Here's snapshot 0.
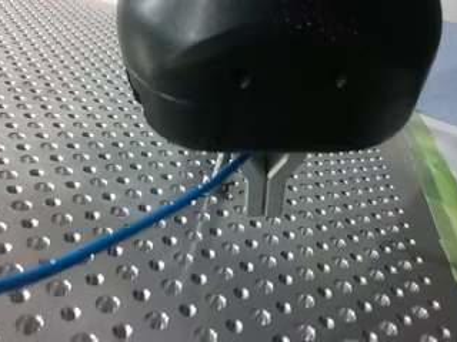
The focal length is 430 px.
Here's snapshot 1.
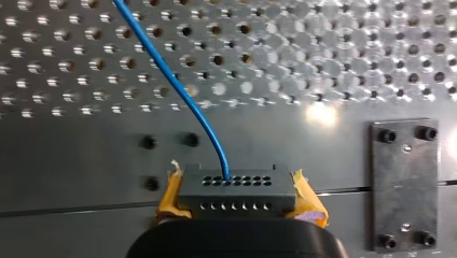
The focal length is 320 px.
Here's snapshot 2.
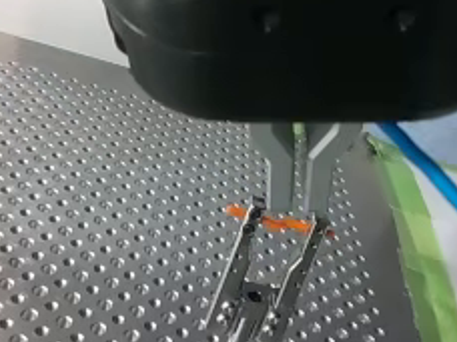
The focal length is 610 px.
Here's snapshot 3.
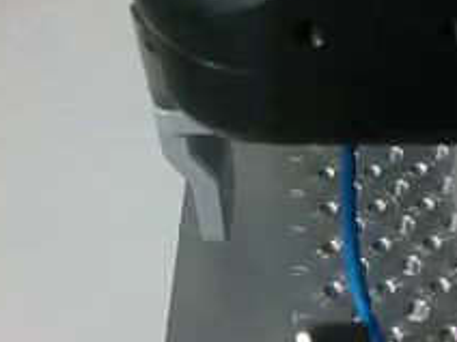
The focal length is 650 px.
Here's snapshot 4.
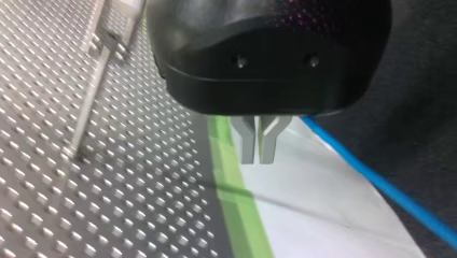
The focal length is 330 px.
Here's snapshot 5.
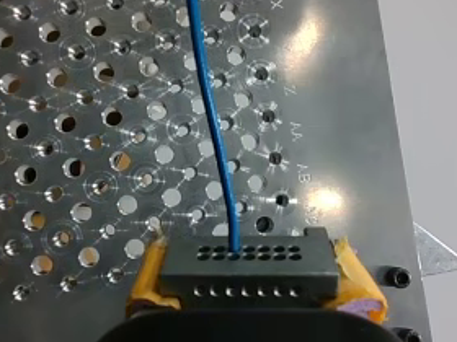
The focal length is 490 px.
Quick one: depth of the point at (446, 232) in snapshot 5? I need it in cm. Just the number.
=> 25.4
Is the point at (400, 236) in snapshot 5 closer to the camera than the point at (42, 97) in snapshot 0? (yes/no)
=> yes
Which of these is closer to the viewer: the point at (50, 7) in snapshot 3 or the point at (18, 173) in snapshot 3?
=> point at (18, 173) in snapshot 3
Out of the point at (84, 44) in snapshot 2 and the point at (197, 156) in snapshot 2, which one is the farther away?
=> point at (84, 44) in snapshot 2
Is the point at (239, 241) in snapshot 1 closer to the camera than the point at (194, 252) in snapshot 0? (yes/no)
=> yes
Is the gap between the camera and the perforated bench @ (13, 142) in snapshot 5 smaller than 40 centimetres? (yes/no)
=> yes
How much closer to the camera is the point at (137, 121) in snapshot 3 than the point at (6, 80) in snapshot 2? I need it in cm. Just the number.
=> 22.1
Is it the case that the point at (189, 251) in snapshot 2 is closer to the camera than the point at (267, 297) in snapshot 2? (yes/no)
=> no
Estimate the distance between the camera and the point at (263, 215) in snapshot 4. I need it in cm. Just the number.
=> 38.6
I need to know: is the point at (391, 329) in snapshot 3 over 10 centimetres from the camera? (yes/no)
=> yes
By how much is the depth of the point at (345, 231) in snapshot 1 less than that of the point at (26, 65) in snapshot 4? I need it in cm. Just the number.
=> 12.0
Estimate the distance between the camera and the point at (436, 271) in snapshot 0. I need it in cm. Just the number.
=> 25.5
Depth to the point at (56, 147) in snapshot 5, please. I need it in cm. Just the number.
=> 21.8
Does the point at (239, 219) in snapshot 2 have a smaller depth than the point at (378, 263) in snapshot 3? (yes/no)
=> no
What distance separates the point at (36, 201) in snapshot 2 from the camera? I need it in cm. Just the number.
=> 44.9
